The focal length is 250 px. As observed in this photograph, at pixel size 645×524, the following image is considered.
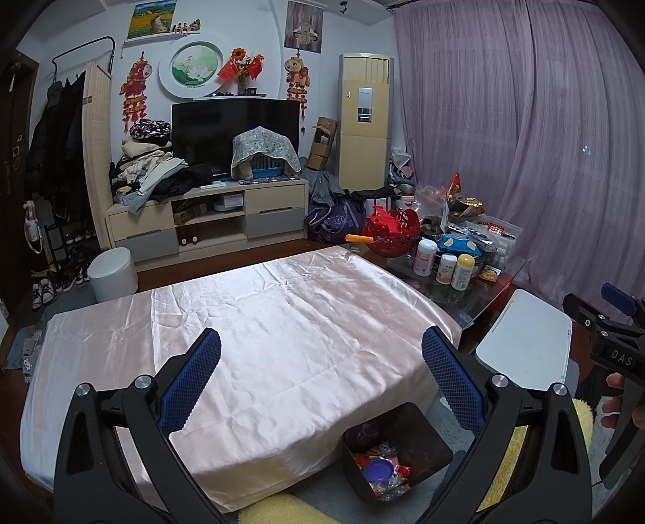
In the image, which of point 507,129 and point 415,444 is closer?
point 415,444

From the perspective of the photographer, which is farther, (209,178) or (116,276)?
(209,178)

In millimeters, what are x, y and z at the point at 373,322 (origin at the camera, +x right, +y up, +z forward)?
(113, -140, 533)

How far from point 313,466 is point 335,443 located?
0.074m

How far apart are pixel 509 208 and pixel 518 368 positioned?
1351 millimetres

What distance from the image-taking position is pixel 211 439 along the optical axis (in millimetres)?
264

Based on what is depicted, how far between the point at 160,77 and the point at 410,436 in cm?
257.0

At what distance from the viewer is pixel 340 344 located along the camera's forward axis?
47.0cm

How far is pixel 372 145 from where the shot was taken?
2009mm

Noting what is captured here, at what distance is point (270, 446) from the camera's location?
0.272 m

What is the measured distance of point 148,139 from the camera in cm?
131.7

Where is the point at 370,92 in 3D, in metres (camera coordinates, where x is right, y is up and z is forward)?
(0.411, 1.460, 1.783)

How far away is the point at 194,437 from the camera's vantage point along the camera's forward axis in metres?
0.259

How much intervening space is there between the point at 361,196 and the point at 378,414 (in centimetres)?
180.6

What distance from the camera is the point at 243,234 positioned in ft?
5.850

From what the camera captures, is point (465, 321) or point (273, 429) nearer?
point (273, 429)

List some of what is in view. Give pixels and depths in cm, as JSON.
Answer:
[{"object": "white stool", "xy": [111, 272], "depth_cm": 93.0}, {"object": "dark square trash bin", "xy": [403, 437], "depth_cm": 50.7}, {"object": "TV cabinet", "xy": [202, 218], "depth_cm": 157.6}, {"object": "pink satin tablecloth", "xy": [262, 323], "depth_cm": 51.9}]

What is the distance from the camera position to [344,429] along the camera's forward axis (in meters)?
0.363
